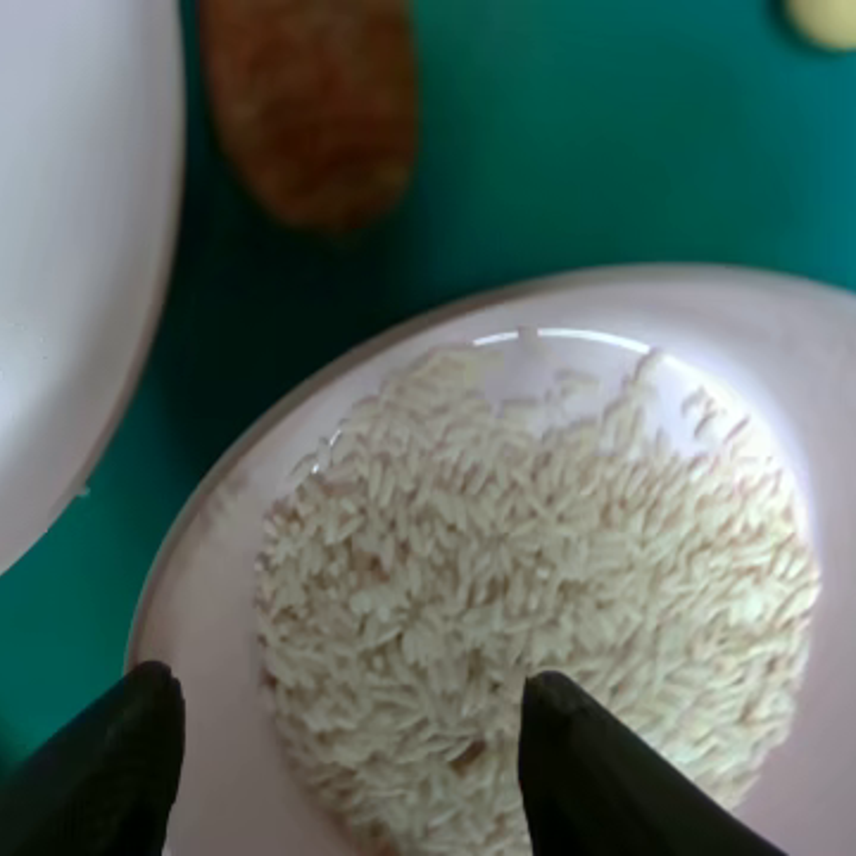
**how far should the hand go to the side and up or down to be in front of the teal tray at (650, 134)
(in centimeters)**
I'd say 4.5 centimeters right and 6.1 centimeters up.

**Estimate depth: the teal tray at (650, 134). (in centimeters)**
Maybe 11.4 centimeters.

